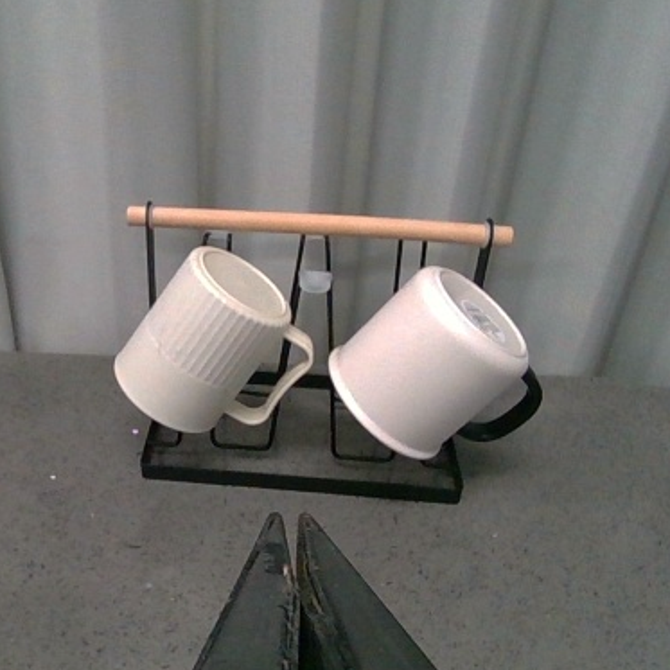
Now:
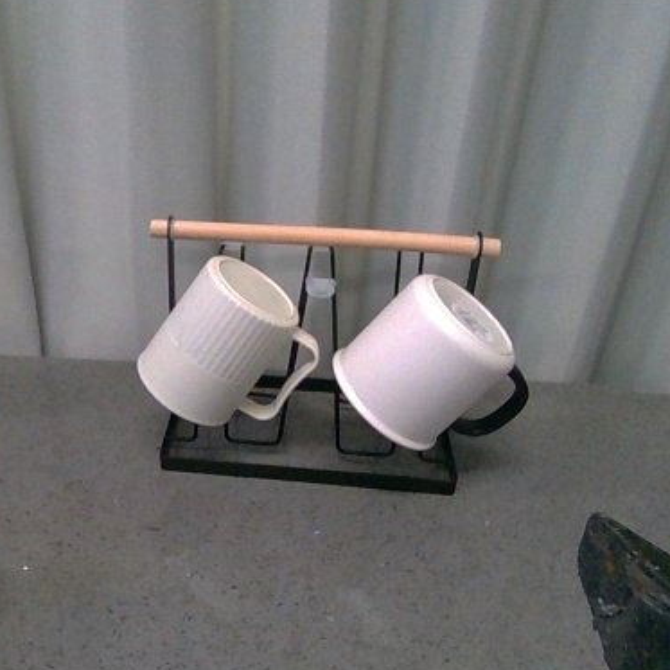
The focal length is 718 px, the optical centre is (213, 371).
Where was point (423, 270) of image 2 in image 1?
[426, 258]
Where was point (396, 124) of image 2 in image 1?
[395, 99]
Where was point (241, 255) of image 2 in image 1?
[228, 244]
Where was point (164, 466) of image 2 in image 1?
[145, 474]
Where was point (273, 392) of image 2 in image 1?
[265, 391]
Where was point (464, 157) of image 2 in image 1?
[470, 134]
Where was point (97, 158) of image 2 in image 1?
[70, 137]
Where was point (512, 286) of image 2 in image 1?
[520, 273]
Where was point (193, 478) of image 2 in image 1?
[177, 488]
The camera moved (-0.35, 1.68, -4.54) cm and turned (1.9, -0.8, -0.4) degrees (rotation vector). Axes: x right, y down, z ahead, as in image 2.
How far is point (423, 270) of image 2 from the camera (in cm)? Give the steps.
In image 1: (426, 258)
Lens distortion: small
With the camera's turn undone = (426, 258) rotated by (-1.9, 0.8, 0.4) degrees = (437, 283)
Parallax in x = 437 - 423 = 14 px
Pixels from centre = 437 - 213 = 224 px
Depth = (focal length × move right - pixels from centre × move ahead) / parallax = (718 × (-0.35) - 224 × (-4.54)) / 14 = (-251.3 - (-1016.96)) / 14 = 765.66 / 14 = 54.7 cm
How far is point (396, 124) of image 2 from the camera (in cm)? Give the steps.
In image 1: (395, 99)
Lens distortion: small
With the camera's turn undone = (395, 99) rotated by (-1.9, 0.8, 0.4) degrees = (405, 126)
Parallax in x = 405 - 396 = 9 px, too small to triangulate
Depth by eye ≈ 61.2 cm
